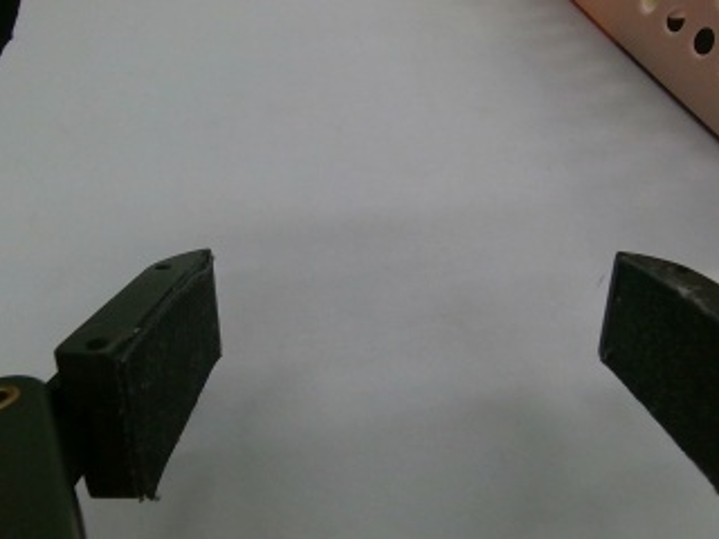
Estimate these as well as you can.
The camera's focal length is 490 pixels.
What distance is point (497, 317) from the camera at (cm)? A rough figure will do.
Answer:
16
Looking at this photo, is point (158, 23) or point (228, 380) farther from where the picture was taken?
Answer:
point (158, 23)
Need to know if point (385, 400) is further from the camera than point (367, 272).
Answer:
nope
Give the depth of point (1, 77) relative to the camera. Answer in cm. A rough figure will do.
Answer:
24
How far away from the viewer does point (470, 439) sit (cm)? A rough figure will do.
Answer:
14
